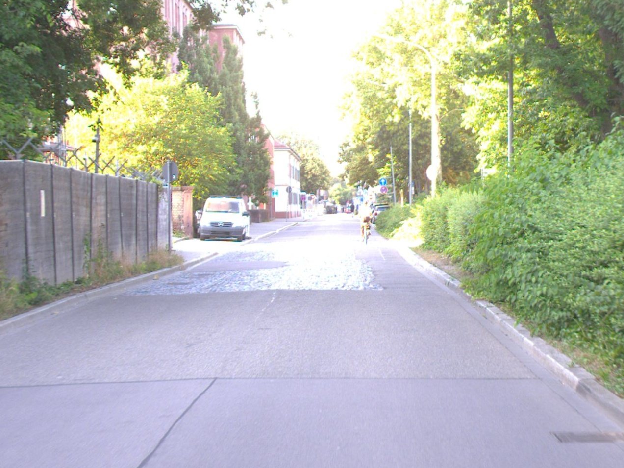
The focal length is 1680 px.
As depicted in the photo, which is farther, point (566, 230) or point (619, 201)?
point (566, 230)

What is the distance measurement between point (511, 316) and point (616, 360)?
709 cm

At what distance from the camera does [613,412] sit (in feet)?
40.9

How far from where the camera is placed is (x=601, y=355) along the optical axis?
15564mm

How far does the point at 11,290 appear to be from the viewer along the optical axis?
78.3 ft

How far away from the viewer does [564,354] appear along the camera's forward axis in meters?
16.3

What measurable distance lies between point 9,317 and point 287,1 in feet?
26.8

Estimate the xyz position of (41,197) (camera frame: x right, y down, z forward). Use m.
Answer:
(-4.18, -0.57, 26.08)

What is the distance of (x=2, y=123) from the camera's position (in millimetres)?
23889

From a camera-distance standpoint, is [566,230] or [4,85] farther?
[4,85]

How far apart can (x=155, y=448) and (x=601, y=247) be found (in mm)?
6302

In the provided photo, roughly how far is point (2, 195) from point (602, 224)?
35.7 feet

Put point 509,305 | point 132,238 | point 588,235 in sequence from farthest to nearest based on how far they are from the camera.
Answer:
point 132,238, point 509,305, point 588,235

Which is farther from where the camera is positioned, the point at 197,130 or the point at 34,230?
the point at 197,130

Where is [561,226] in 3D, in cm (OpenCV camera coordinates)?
(270, -8, 1806)

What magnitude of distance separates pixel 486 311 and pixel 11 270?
22.5ft

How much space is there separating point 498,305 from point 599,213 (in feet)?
26.6

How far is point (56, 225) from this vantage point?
89.5ft

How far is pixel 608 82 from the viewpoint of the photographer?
42.2m

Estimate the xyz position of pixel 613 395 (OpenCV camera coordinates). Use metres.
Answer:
(2.35, 1.25, 13.02)

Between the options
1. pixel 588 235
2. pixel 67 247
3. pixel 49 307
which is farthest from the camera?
pixel 67 247

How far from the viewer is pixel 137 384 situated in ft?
49.8

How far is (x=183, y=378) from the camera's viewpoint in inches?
611
